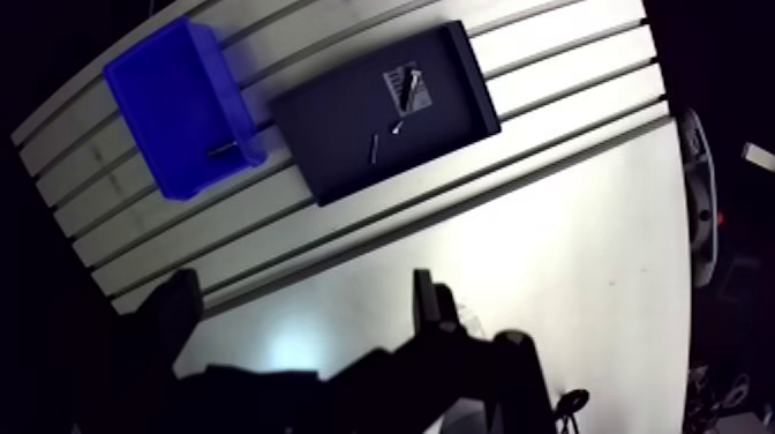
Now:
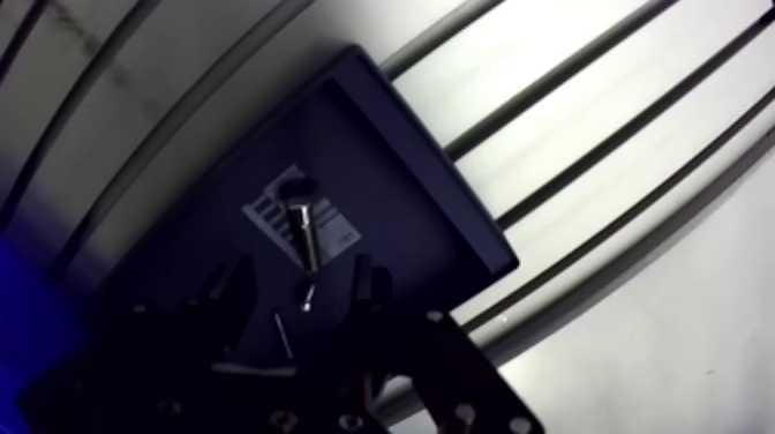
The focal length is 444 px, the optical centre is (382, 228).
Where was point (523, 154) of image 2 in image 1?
[510, 90]
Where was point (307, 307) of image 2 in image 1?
[395, 131]
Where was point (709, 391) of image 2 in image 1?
[611, 307]
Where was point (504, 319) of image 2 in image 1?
[486, 180]
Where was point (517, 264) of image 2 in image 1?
[500, 131]
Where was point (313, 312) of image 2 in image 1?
[397, 135]
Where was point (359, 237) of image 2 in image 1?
[430, 103]
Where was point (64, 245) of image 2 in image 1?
[265, 67]
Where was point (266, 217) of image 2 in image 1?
[392, 81]
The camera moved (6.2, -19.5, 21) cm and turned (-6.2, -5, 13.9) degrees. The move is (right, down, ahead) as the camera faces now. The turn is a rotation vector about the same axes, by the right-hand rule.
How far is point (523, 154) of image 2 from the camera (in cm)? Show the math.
Same point in image 1: (510, 90)
Lens distortion: too large to triangulate
Depth ≈ 21.2 cm
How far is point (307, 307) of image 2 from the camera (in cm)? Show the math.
Same point in image 1: (395, 131)
Lens distortion: small
Corrected for the turn = (395, 131) rotated by (6.2, 5, -13.9) degrees = (404, 74)
Parallax in y = 74 - 307 = -233 px
Pixels from centre = 74 - 228 = -154 px
Depth = (focal length * move down - pixels from centre * move ahead) / parallax = (444 * (-19.5) - (-154) * 21) / (-233) = (-8658 - (-3234)) / (-233) = -5424 / (-233) = 23.3 cm
